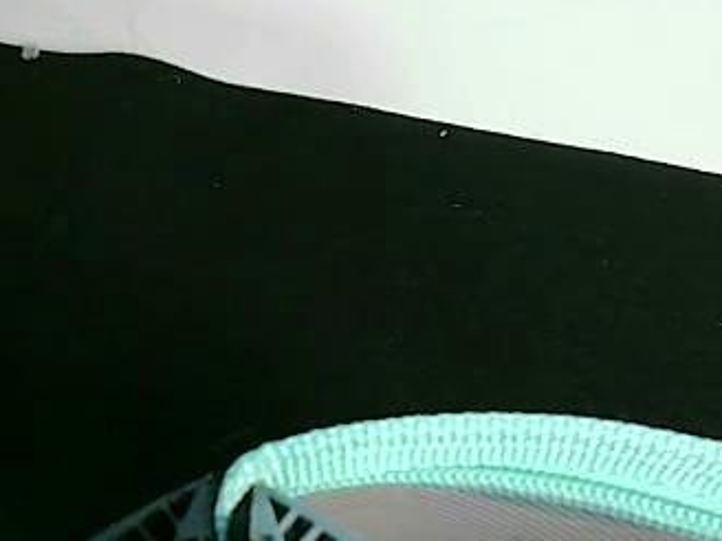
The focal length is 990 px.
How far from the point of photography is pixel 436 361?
0.923ft

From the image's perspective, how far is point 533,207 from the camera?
301mm

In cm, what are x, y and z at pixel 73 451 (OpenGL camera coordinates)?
(-7.5, -4.7, -25.4)

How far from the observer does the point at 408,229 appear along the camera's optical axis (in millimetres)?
291

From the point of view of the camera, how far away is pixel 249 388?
10.55 inches

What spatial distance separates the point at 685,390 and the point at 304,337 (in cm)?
11.3

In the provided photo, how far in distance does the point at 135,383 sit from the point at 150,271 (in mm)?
32

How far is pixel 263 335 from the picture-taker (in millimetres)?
273

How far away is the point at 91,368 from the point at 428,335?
9.4 centimetres

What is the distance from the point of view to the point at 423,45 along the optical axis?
30.3 centimetres

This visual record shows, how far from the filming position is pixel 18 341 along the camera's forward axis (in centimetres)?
25.9

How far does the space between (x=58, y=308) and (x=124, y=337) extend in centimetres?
1.9

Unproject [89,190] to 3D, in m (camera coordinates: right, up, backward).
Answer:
(-0.075, 0.022, -0.275)

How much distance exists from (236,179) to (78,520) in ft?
0.341

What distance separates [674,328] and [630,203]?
40 mm

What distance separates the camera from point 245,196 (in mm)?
284

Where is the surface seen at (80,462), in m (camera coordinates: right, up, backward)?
(-0.073, -0.050, -0.253)

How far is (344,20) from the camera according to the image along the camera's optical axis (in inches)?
11.79
